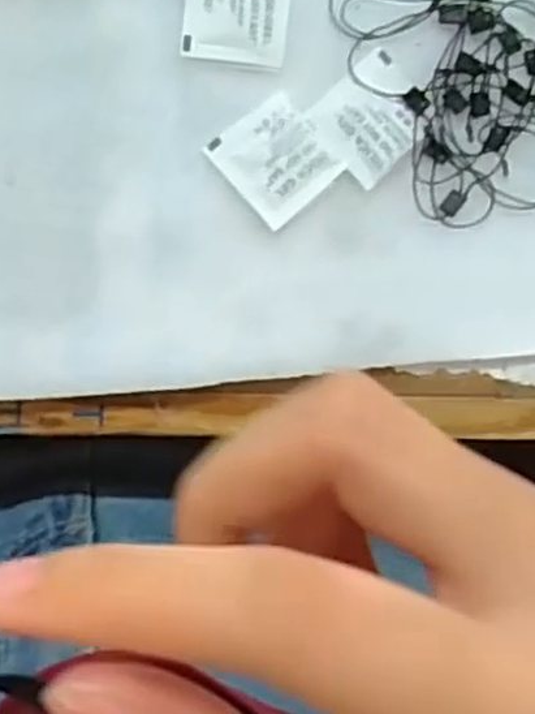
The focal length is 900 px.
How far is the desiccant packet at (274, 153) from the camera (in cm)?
34.9
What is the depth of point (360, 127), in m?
0.352
